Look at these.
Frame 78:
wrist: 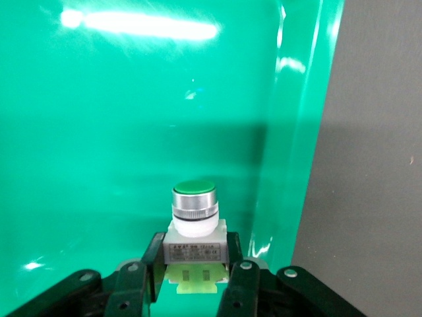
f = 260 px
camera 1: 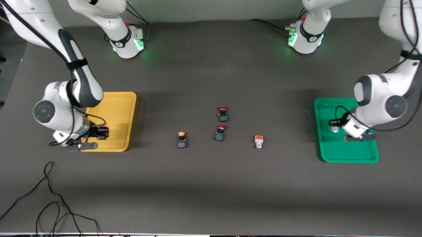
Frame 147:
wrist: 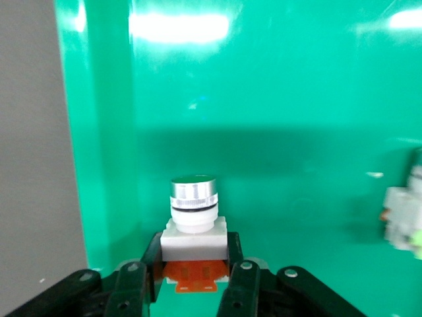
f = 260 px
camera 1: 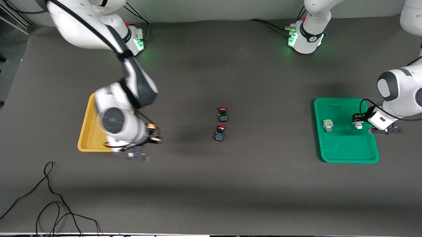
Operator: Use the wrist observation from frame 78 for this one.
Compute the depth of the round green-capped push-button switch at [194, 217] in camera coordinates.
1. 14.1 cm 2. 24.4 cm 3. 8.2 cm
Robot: 1
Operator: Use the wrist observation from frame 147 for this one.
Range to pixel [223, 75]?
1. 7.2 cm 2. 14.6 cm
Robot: 2
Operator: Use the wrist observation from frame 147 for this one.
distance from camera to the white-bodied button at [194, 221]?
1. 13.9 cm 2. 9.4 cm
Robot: 1
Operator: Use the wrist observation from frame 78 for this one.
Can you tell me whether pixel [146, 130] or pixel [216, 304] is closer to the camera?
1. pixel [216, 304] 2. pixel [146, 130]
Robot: 2
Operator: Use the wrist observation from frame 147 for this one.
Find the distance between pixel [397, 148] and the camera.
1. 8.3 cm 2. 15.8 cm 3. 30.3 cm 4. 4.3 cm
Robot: 2
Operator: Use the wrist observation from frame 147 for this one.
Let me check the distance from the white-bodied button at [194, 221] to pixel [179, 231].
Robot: 1.3 cm
